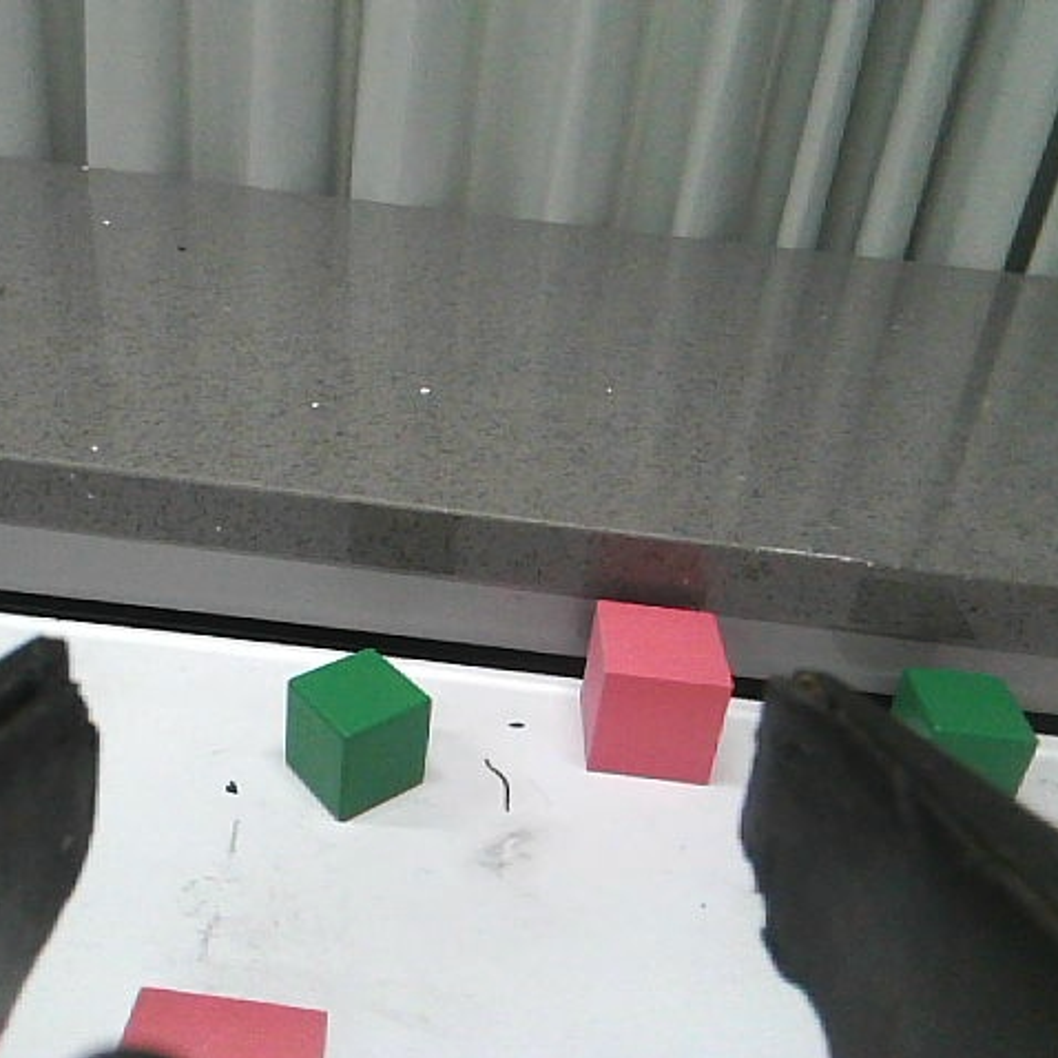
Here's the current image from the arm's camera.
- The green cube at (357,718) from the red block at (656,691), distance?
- 0.140 m
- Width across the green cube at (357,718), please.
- 0.072 m
